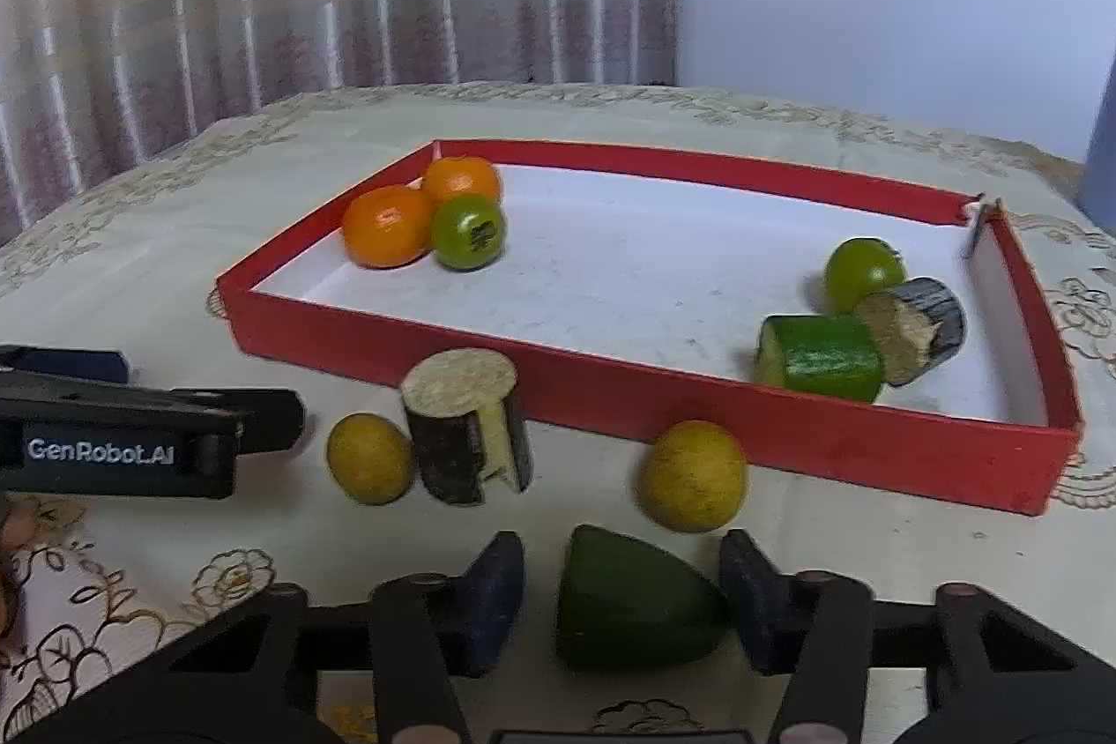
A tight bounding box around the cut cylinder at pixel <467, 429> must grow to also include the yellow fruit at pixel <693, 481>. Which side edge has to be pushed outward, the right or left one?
right
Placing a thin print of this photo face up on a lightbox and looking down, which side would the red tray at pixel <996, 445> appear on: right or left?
right
